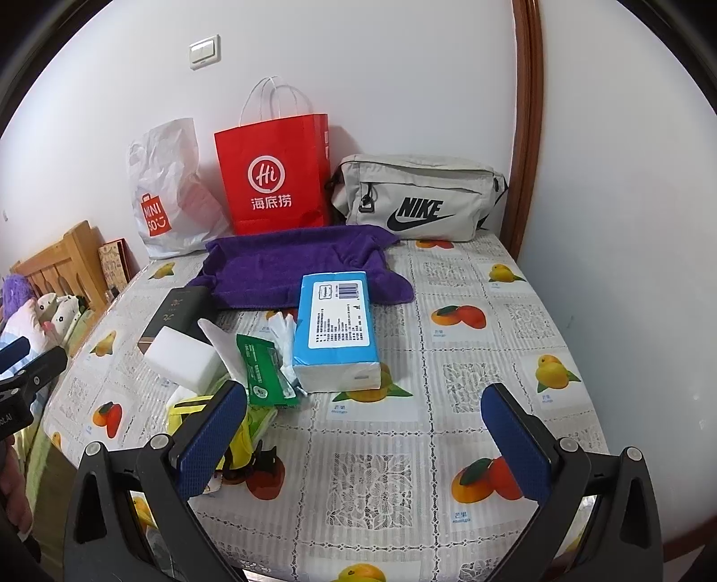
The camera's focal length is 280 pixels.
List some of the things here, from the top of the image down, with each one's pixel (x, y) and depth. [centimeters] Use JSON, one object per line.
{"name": "red paper bag", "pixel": [275, 173], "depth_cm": 51.1}
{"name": "white nike bag", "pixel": [409, 197], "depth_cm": 52.7}
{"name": "white plastic bag", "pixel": [175, 214], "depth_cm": 47.7}
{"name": "purple towel", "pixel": [266, 271], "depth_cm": 49.5}
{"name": "dark green box", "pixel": [181, 310], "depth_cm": 32.3}
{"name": "blue and white box", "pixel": [335, 349], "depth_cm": 28.0}
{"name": "white foam block", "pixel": [193, 364], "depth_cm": 24.4}
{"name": "green plastic packet", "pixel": [268, 386], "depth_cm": 27.5}

